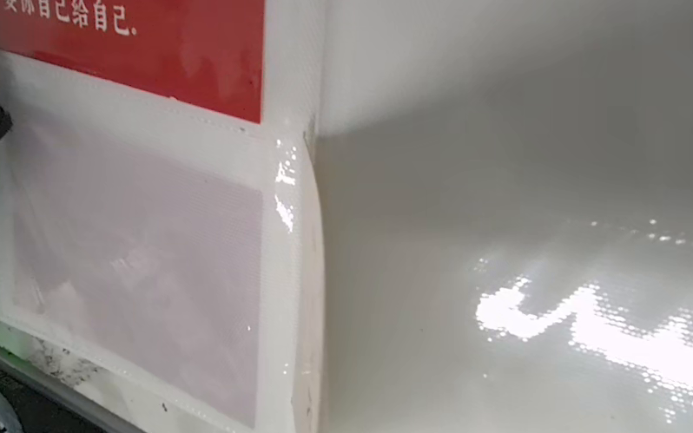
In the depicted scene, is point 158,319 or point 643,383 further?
point 158,319

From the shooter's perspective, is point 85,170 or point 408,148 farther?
point 85,170

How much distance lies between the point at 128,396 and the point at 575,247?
0.23m

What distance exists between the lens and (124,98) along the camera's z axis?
0.21 metres

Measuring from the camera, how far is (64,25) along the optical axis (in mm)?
213

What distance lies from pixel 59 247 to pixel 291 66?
5.87 inches

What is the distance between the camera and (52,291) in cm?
27.1

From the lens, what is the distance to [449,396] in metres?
0.18

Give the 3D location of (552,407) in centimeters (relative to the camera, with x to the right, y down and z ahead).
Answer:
(5.8, 5.0, 16.0)

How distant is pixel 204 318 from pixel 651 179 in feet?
0.51

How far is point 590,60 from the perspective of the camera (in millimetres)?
136

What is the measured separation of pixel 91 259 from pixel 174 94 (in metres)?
0.09

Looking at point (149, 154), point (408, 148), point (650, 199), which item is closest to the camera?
point (650, 199)

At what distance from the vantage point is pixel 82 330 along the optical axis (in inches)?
10.67

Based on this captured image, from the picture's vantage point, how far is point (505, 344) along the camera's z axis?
0.531ft

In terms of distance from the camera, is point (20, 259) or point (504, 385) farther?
point (20, 259)

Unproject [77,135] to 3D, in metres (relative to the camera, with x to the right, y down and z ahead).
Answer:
(-0.102, -0.027, 0.225)

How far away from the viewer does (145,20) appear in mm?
193

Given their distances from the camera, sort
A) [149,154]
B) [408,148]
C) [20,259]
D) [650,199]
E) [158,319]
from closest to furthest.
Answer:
[650,199] → [408,148] → [149,154] → [158,319] → [20,259]

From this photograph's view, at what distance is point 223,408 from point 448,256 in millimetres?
126

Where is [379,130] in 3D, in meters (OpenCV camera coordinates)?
(0.009, -0.021, 0.163)

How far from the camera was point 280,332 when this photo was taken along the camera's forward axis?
202 millimetres
